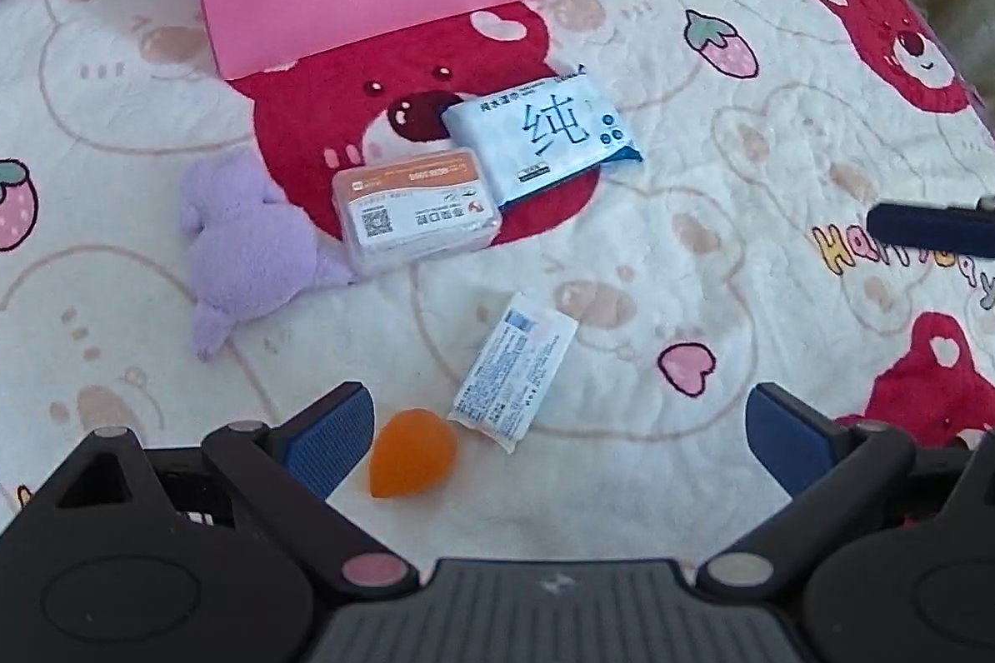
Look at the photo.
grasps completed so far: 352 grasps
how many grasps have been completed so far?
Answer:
352 grasps have been completed so far.
Seen from the camera, which is farther off, the orange sponge at (412,452) or the bear-print quilt at (715,248)?
Answer:
bear-print quilt
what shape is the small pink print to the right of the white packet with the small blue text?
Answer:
it's a heart shape.
Please give distance of the blue wipes pack at (548,136) from the small white packet at (515,369). [centimeters] Round it. Leave out the unit.
Answer:
16
Hey, which is nearer the camera, the blue wipes pack at (548,136) or the small white packet at (515,369)?
Answer:
small white packet
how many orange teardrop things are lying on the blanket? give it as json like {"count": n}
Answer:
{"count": 1}
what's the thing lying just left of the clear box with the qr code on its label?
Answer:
it's a fuzzy light purple plush toy.
